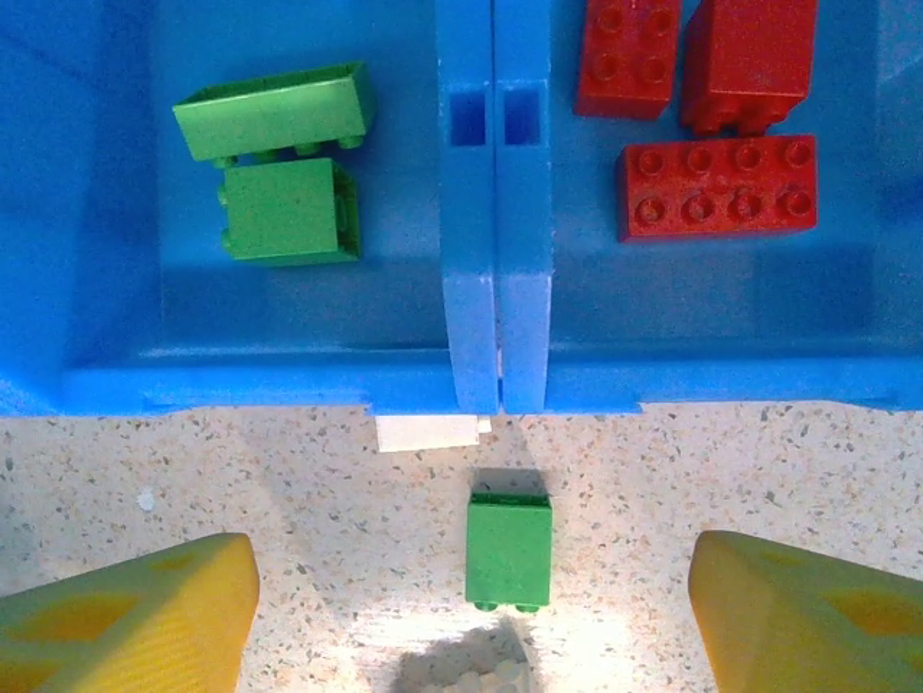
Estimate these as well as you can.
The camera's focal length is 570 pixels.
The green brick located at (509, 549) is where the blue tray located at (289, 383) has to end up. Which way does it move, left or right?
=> Right
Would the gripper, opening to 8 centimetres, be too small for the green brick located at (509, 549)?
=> Nope
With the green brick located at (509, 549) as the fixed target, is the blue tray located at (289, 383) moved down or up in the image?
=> Down
